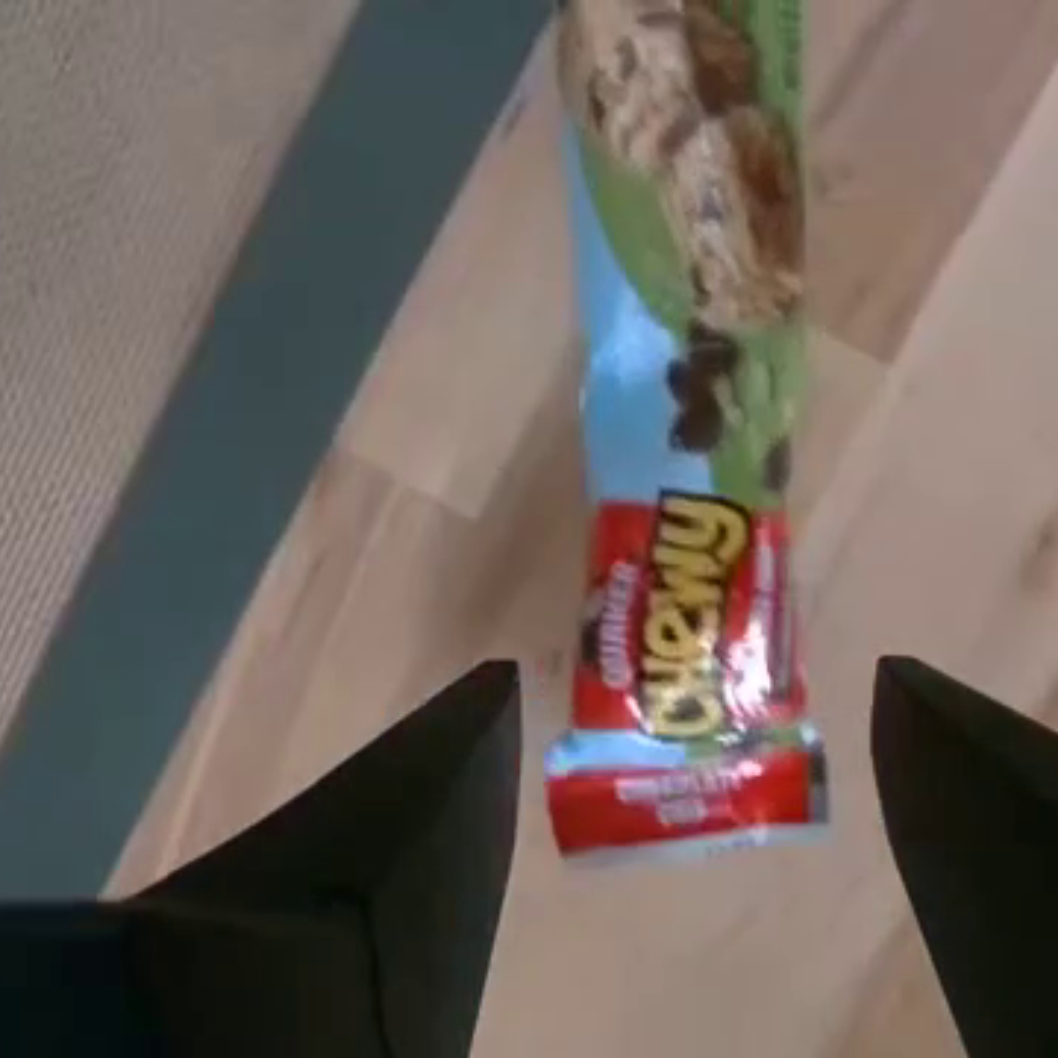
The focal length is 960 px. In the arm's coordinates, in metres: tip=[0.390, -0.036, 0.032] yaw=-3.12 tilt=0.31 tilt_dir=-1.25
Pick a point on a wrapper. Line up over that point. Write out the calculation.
Wrapper: at (686, 765)
Going straight down, the gripper lands at: (697, 664)
Gap right in the picture: about -0.001 m
Gap up in the picture: about -0.014 m
Picture right, in the arm's axes = (cos(yaw), sin(yaw)) = (cos(-3.12), sin(-3.12)) = (-1.000, -0.022)
Picture up, in the arm's axes = (-sin(yaw), cos(yaw)) = (0.022, -1.000)
Move = gap right * picture right + gap up * picture up = -0.001 * (-1.000, -0.022) + (-0.014) * (0.022, -1.000) = (0.001, 0.014) m
Target = tip + move = (0.390, -0.036) + (0.001, 0.014) = (0.391, -0.022) m
Distance to move = sqrt(0.001^2 + 0.014^2) = 0.014 m
Already lined up (within 0.02 m)? 0.014 < 0.02, so yes
